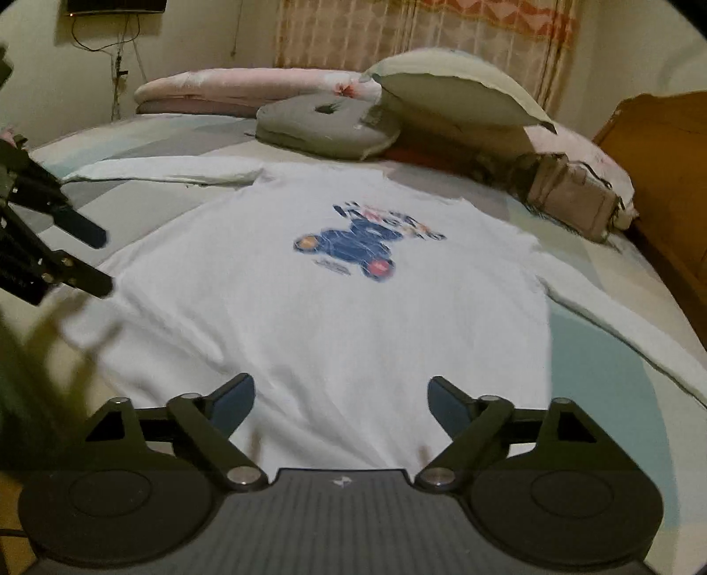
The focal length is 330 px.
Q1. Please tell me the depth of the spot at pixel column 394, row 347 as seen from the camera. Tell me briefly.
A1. 23 centimetres or so.

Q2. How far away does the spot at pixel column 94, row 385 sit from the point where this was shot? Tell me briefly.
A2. I'd estimate 17 centimetres.

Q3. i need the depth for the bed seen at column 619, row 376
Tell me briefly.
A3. Maybe 24 centimetres.

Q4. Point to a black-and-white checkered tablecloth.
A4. I can't see the black-and-white checkered tablecloth here.

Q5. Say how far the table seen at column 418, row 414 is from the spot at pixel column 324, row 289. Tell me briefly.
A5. I can't spot any table.

